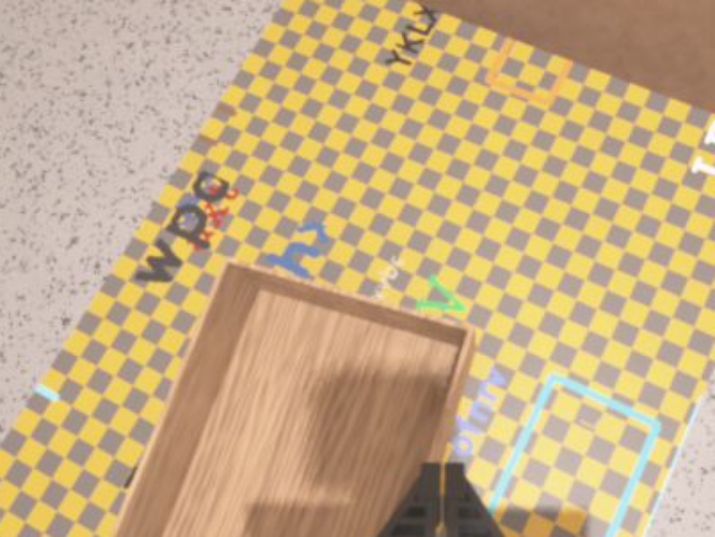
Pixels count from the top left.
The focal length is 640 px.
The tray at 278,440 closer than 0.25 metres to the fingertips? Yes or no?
yes
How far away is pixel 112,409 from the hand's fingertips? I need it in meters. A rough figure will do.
0.22
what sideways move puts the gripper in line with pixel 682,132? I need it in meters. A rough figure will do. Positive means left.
-0.12
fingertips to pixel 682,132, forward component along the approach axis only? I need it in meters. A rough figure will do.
0.20
